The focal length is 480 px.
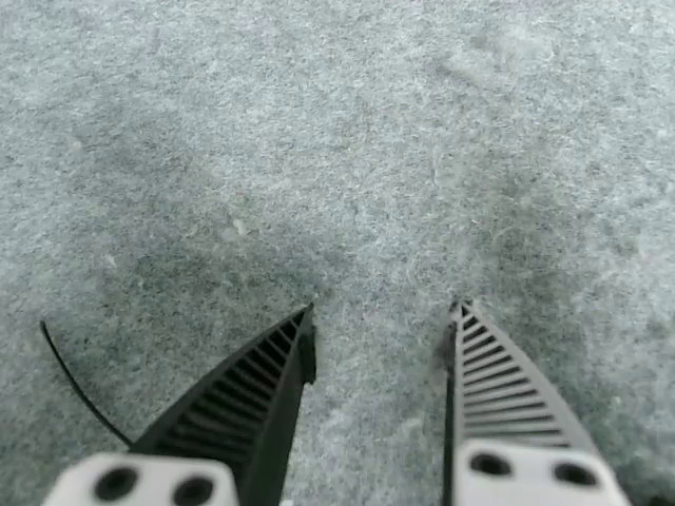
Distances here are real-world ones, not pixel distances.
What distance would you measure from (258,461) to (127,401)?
114 millimetres

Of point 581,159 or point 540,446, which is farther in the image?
point 581,159

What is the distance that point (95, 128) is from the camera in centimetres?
22.5

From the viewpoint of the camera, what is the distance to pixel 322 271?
19.3cm

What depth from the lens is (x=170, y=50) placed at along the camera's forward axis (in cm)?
24.3

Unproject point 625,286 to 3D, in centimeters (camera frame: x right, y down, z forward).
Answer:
(11.4, 1.3, 18.8)

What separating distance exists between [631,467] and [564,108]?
0.154 m

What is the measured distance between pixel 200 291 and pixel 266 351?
0.082m

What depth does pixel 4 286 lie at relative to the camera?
19.5 cm

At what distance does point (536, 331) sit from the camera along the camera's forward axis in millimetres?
182

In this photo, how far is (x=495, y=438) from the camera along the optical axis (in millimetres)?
82

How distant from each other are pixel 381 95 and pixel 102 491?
201 millimetres

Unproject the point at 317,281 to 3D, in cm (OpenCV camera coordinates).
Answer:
(-0.8, 1.2, 19.2)

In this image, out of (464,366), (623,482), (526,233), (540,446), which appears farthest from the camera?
(526,233)

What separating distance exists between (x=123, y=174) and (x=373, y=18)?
149 millimetres

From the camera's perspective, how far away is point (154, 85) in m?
0.234

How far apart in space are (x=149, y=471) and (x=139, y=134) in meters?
0.185

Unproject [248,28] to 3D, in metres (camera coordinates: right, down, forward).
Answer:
(-0.047, -0.117, 0.248)

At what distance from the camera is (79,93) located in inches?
9.19

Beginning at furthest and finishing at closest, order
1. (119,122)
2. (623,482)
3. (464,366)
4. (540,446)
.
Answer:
(119,122) > (623,482) > (464,366) > (540,446)

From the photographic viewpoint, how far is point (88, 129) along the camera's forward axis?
0.738 feet

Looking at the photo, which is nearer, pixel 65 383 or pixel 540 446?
pixel 540 446

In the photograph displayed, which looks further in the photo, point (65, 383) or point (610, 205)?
point (610, 205)
